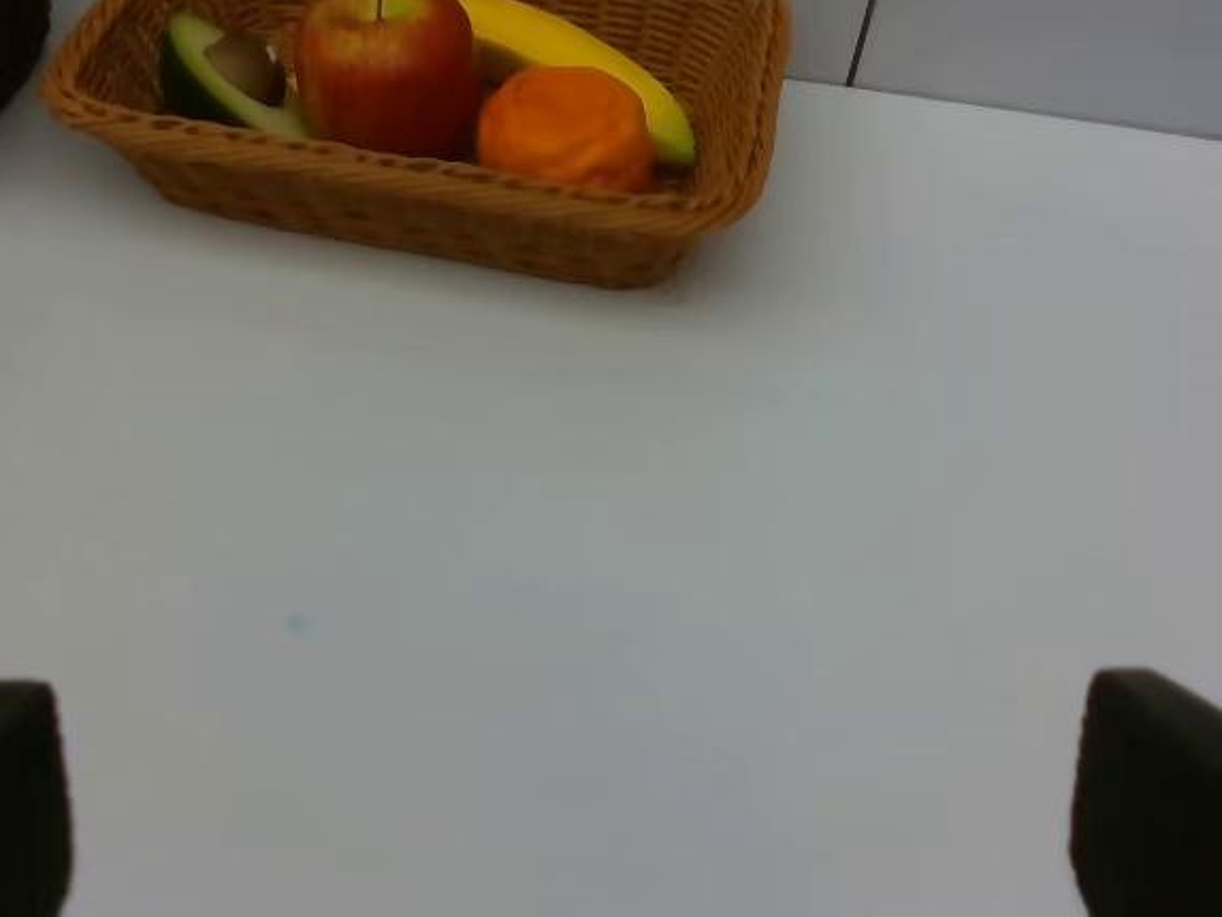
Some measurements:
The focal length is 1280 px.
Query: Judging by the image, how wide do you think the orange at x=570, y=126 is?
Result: approx. 3 in
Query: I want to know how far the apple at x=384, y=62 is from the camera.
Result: approx. 21 in
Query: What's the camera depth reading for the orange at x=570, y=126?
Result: approx. 21 in
